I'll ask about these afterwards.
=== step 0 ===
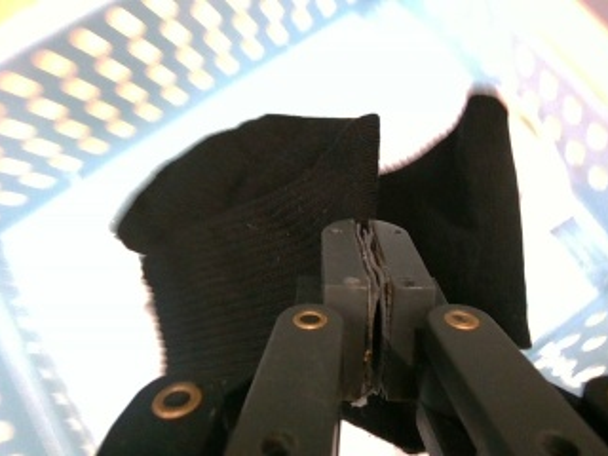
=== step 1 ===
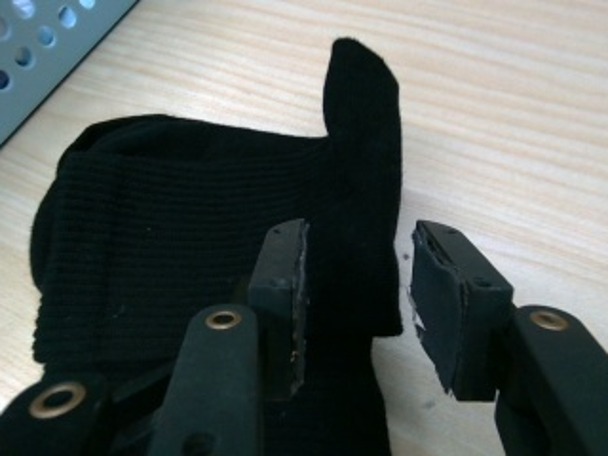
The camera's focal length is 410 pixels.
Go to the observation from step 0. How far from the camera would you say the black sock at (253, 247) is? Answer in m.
0.178

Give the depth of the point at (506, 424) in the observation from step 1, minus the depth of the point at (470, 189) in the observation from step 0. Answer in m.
-0.081

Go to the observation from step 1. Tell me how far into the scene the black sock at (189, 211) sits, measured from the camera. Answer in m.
0.161

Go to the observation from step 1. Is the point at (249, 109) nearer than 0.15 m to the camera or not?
No.

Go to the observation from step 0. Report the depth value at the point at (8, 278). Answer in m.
0.208

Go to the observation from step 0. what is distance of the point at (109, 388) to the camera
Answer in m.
0.193

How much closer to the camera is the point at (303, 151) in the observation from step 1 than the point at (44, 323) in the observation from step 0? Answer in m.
0.029

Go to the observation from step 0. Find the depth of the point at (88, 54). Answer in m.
0.160

